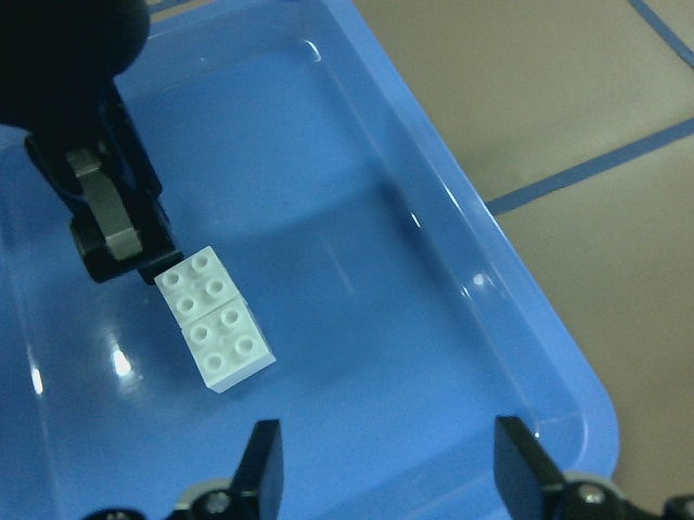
Q1. Which one's further back, pixel (126, 288) or pixel (442, 482)?
A1. pixel (126, 288)

Q2. Which one's further back, pixel (563, 41) or pixel (169, 312)?
A2. pixel (563, 41)

Q3. Which one's further back, pixel (512, 262) or pixel (288, 73)?
A3. pixel (288, 73)

Q4. How far do you reckon pixel (442, 482) is from pixel (169, 312) (centimetres)?
A4. 16.2

Q5. What distance is pixel (99, 376) from the camera at (centimetres)?
A5. 25.6

